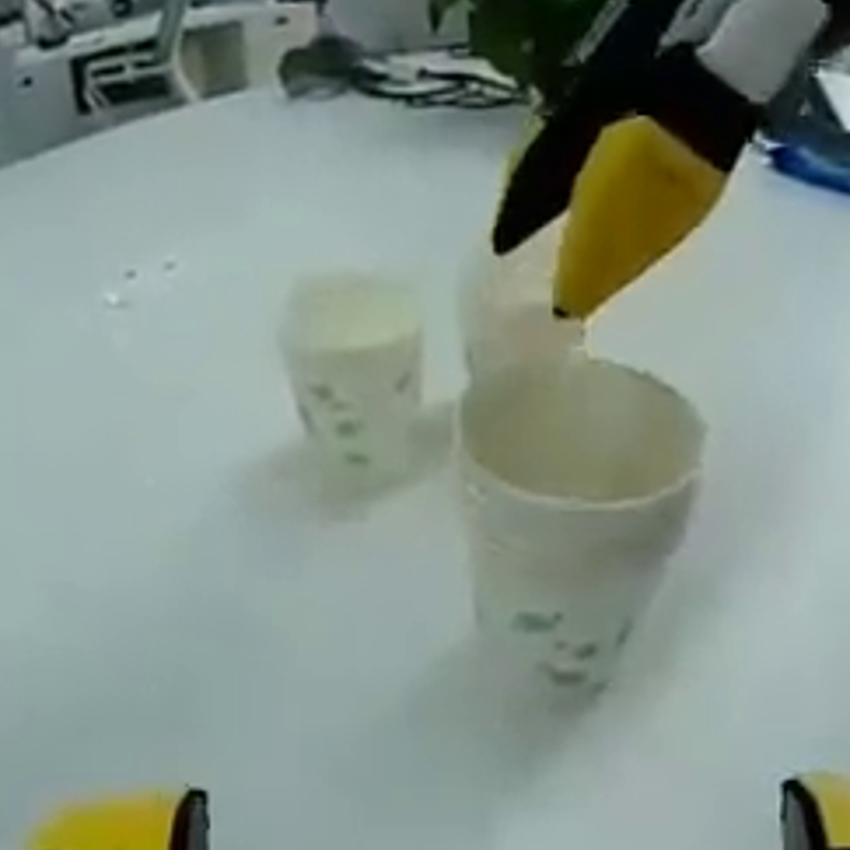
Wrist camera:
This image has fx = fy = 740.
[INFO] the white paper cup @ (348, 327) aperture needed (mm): 59
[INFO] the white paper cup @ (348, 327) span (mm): 95
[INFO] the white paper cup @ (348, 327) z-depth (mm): 338
